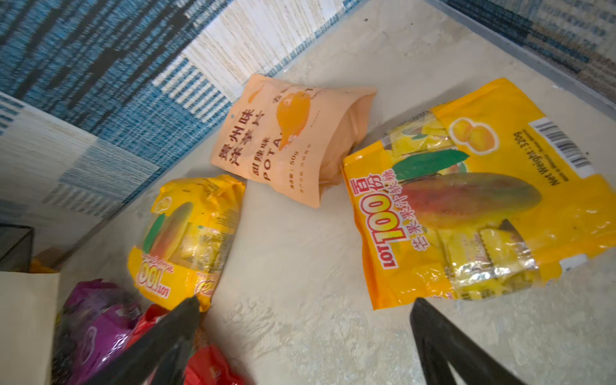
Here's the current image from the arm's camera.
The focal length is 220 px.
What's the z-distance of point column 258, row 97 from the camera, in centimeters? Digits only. 36.0
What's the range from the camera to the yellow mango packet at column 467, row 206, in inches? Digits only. 6.4
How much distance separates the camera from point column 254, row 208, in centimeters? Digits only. 31.2
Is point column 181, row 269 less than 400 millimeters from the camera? yes
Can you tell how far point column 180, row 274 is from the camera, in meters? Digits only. 0.264
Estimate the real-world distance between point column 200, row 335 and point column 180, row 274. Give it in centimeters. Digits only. 7.1
